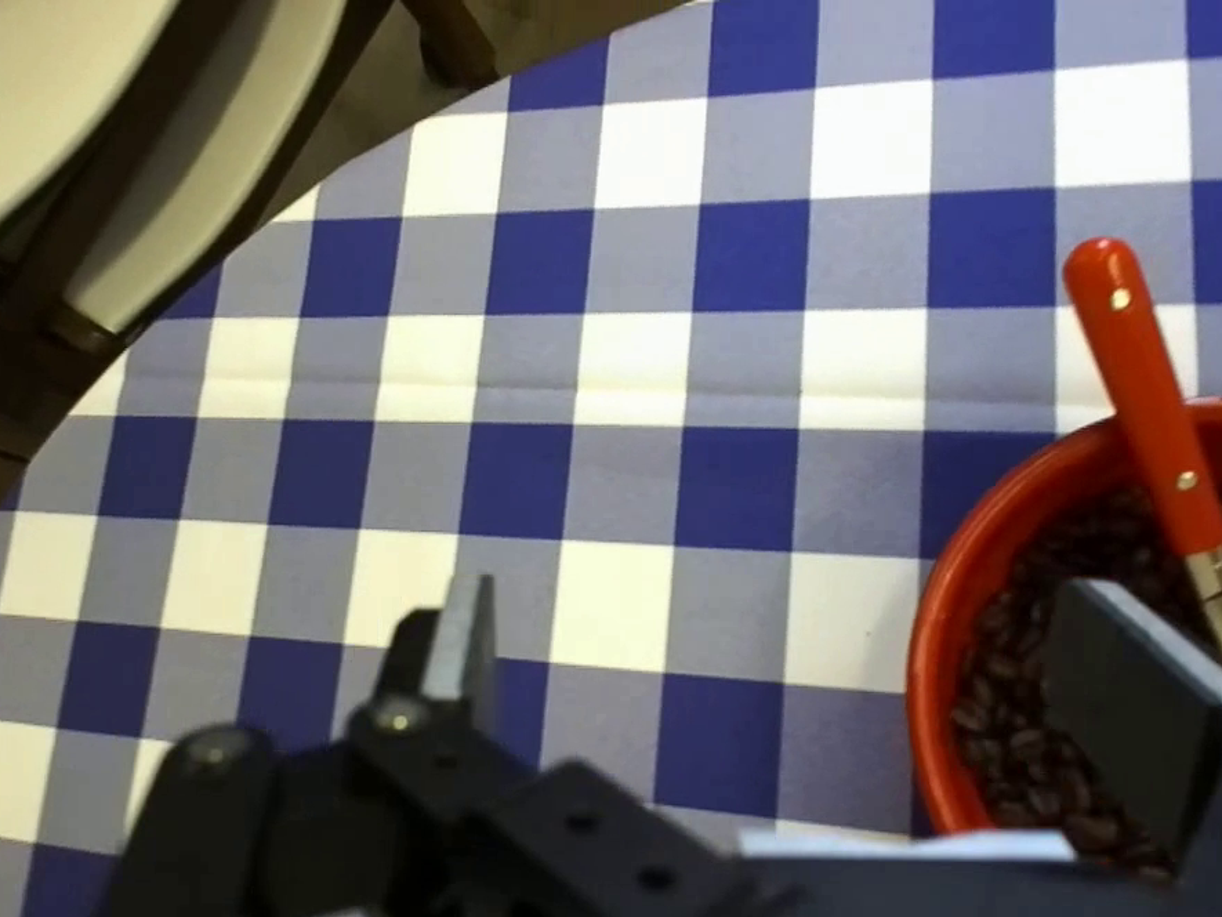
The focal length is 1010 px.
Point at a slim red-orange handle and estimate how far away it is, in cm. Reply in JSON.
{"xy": [1106, 285], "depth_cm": 25.4}
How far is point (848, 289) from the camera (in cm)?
36.1
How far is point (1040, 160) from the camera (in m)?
0.351
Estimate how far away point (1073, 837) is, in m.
0.292
